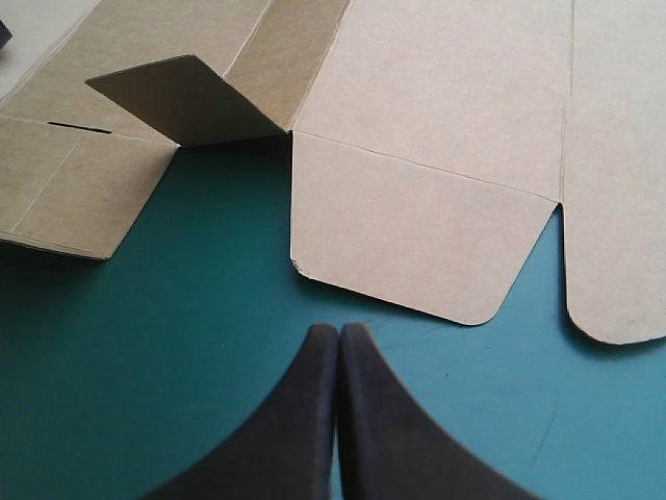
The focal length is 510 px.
Along the viewing direction, how far away is point (566, 294)? Answer in centimetres. Number only.
Answer: 30.2
Need depth of point (648, 192) from the camera. Answer in centimetres. Number only.
Answer: 34.2
Is the distance from the camera to point (624, 71) smaller than the distance from the camera to point (101, 336)?
Answer: No.
